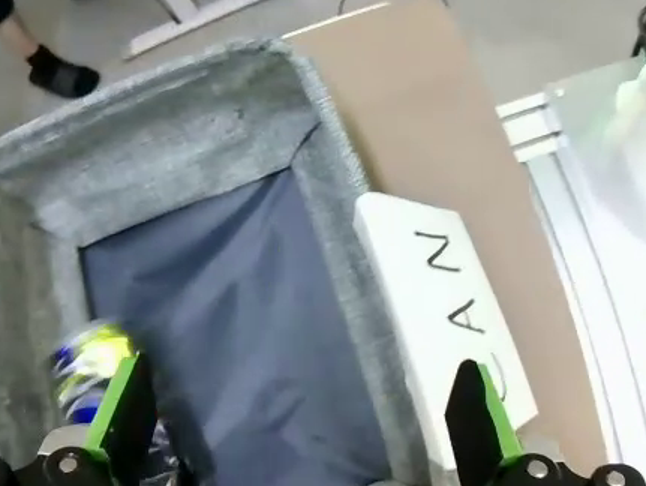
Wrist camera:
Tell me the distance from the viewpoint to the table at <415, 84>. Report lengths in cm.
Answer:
I'd estimate 35.4 centimeters.
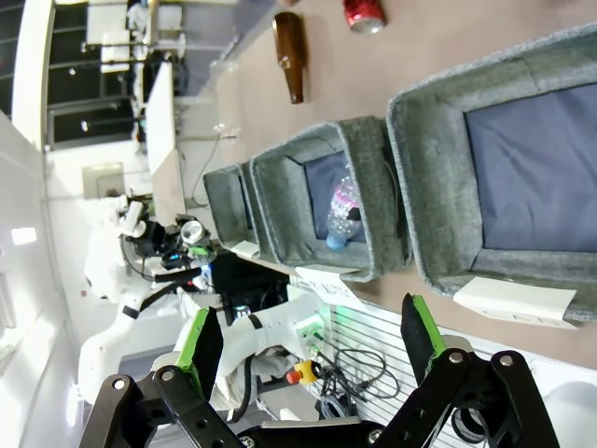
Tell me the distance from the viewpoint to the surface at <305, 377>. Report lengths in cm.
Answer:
I'd estimate 104.0 centimeters.
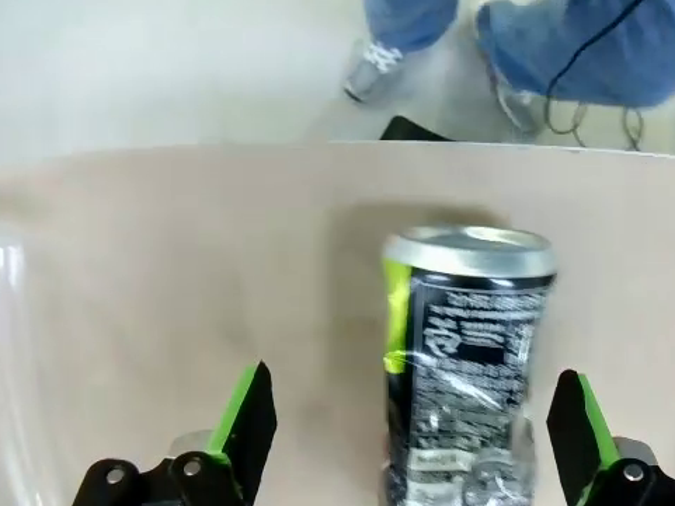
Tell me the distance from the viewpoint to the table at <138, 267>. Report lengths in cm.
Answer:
I'd estimate 16.4 centimeters.
